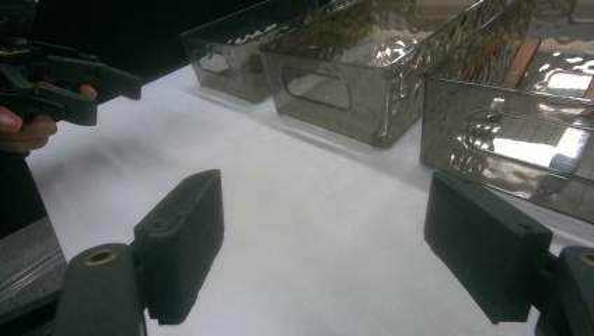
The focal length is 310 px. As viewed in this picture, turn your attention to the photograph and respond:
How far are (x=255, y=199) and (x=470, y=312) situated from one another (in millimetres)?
165

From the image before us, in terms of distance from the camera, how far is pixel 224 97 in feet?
1.399

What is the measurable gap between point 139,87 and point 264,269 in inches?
9.42

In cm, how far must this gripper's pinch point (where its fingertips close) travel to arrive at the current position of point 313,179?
14.7

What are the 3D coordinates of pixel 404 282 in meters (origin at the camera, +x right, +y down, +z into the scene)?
(0.062, 0.066, 0.176)

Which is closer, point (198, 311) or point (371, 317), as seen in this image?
point (371, 317)

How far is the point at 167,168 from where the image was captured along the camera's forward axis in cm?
31.5

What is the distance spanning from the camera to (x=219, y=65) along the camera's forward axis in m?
0.396

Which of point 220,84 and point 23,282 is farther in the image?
point 23,282

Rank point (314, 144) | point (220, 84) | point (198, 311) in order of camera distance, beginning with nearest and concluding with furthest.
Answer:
point (198, 311) → point (314, 144) → point (220, 84)

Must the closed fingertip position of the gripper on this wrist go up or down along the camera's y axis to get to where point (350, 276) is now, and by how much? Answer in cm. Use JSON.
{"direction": "down", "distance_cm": 5.9}

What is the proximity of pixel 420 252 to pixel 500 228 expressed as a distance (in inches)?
5.08

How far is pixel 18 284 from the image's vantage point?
1.076 m

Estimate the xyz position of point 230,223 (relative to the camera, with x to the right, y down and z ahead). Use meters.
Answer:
(-0.052, 0.043, 0.239)

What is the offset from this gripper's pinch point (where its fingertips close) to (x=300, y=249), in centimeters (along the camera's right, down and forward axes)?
(-0.6, 4.9, 9.5)

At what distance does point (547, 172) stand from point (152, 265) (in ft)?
0.698

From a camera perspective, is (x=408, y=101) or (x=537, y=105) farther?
(x=408, y=101)

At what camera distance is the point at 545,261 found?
0.067 m

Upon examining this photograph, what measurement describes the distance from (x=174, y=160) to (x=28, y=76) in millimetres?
145

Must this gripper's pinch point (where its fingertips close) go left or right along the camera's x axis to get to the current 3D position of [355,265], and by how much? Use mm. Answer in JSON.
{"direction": "right", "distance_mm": 28}

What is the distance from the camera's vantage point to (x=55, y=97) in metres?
0.241

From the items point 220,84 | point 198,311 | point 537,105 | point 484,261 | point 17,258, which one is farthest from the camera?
point 17,258

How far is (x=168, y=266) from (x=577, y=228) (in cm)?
22.5

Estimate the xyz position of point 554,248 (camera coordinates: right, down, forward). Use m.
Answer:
(0.147, 0.046, 0.172)

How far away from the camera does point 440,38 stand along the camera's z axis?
265mm

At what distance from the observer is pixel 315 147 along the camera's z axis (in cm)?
29.3

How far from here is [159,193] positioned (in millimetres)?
285
